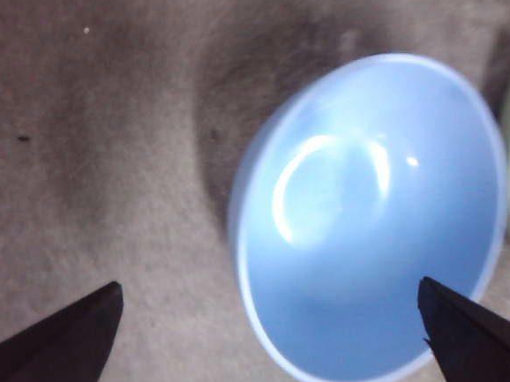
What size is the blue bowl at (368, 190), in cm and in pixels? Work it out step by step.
True size: about 13.5 cm
Edges: (337, 70), (407, 373)
Size in pixels = sqrt((407 - 337)^2 + (373 - 70)^2) = 311 px
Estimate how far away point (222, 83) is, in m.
0.180
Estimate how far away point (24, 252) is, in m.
0.158
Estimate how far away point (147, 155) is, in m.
0.172
